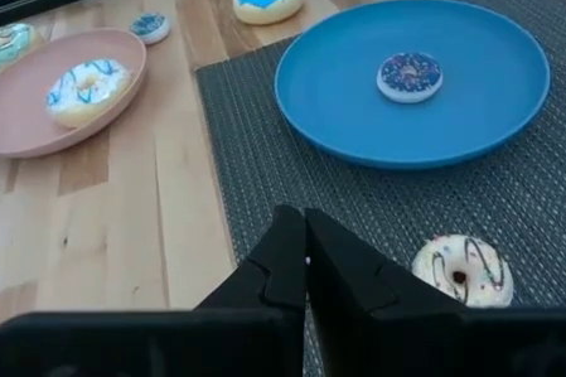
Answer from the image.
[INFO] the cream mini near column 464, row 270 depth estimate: 21.9 centimetres.
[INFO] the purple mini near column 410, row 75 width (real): 4.9 centimetres.
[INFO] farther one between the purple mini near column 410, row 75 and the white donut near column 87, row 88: The white donut.
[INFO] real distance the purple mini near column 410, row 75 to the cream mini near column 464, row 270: 16.3 centimetres.
